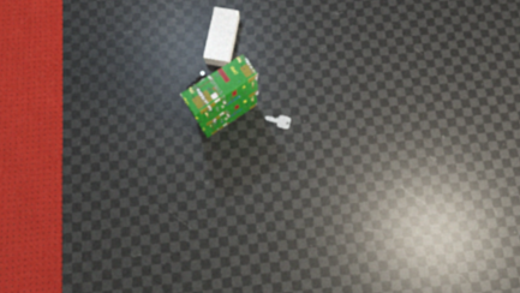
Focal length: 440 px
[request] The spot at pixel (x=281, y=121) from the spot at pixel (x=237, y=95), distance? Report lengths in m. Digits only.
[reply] 0.136
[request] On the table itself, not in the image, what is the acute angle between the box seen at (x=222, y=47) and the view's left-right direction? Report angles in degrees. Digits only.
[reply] 80
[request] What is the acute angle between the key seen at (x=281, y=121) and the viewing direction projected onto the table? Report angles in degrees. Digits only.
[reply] 78
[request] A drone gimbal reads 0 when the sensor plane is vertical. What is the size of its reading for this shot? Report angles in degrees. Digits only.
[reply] 81
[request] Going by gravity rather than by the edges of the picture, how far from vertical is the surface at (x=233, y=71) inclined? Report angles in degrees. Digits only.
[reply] 90
